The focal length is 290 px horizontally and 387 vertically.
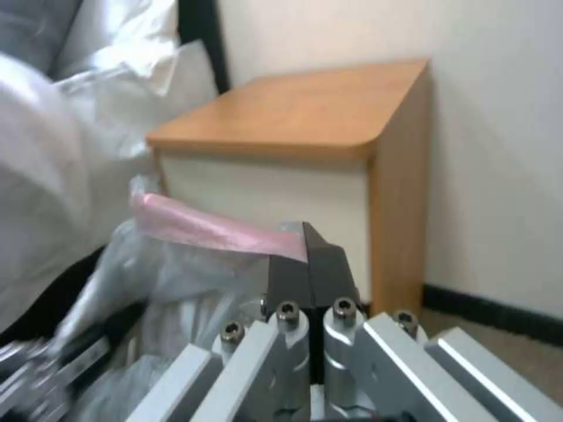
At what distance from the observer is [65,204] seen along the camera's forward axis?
36.1 centimetres

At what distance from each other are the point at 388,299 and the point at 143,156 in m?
0.47

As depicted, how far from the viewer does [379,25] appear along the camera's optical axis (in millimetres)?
537

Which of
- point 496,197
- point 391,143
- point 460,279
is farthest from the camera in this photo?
point 460,279

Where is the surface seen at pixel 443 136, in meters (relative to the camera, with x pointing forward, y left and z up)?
(0.553, -0.312, 0.110)

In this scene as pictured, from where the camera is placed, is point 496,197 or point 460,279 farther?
point 460,279

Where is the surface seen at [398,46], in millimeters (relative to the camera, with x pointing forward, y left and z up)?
(534, -218, 234)

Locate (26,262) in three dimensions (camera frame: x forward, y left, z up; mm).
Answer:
(377, 340, -50)

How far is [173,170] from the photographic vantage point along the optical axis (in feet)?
1.58

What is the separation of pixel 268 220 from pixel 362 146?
6.73 inches

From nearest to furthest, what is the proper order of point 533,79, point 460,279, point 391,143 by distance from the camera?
point 391,143 < point 533,79 < point 460,279

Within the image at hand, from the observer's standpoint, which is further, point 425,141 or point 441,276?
point 441,276

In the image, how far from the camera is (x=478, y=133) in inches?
20.38

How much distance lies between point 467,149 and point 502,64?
0.388 ft

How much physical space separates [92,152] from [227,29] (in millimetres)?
405

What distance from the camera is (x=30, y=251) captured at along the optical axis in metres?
0.38

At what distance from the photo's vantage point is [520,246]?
553mm

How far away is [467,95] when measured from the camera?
19.92 inches

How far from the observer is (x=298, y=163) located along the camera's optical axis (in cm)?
33.9

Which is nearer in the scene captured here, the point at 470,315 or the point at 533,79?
the point at 533,79

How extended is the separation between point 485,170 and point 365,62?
275 millimetres

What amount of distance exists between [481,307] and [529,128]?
0.31m

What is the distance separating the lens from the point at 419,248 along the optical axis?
580mm
